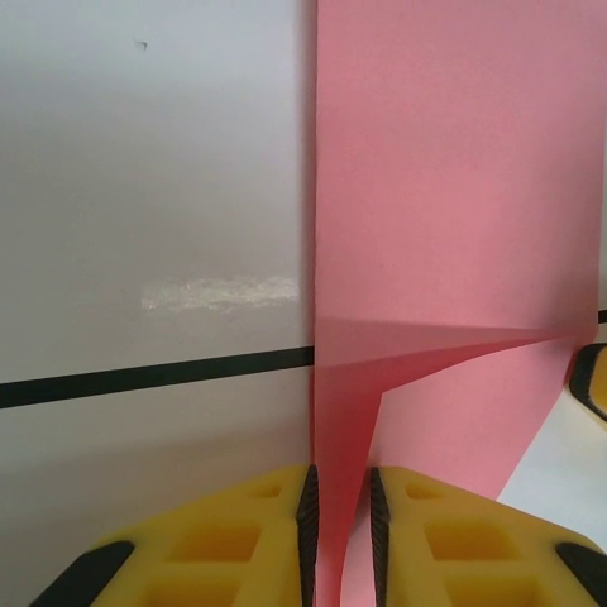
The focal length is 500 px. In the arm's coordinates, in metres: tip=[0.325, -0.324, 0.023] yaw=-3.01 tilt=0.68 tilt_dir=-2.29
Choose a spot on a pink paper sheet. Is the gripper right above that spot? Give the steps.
Pink paper sheet: pixel (462, 108)
Spot straight below the gripper: (312, 466)
Error right in the image ≈ 0.039 m
Error up in the image ≈ 0.082 m
Image right, in the arm's axes = (cos(yaw), sin(yaw)) = (cos(-3.01), sin(-3.01)) = (-0.991, -0.131)
Image up, in the arm's axes = (-sin(yaw), cos(yaw)) = (0.131, -0.991)
Move = error right * image right + error up * image up = 0.039 * (-0.991, -0.131) + 0.082 * (0.131, -0.991) = (-0.028, -0.086) m
Goal = tip + move = (0.325, -0.324) + (-0.028, -0.086) = (0.297, -0.410) m
Length of the move = sqrt((-0.028)^2 + (-0.086)^2) = 0.090 m
Lined up (within 0.02 m)? 0.090 >= 0.02, so no
